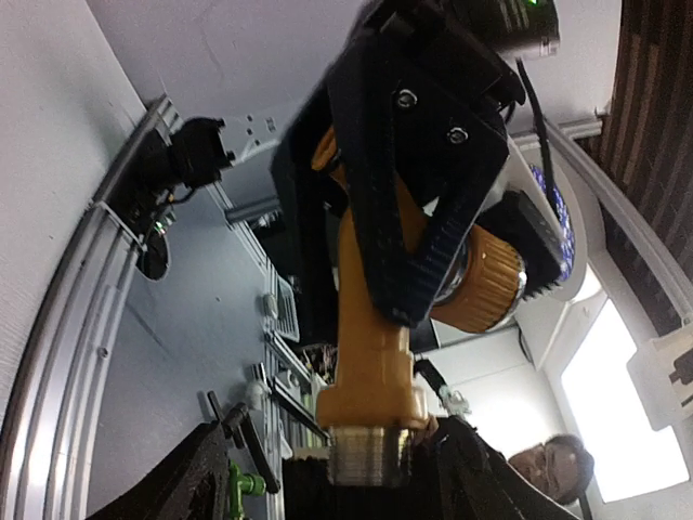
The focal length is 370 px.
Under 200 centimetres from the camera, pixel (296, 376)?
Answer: yes
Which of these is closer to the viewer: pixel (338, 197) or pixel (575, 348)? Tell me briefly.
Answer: Pixel (338, 197), it seems.
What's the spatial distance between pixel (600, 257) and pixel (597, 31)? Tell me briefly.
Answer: About 291.3 centimetres, straight-line.
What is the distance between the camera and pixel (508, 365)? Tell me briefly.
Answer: Maybe 430.0 centimetres.
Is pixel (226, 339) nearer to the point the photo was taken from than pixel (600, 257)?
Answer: yes
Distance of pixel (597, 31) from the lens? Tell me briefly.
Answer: Close to 52.6 centimetres.
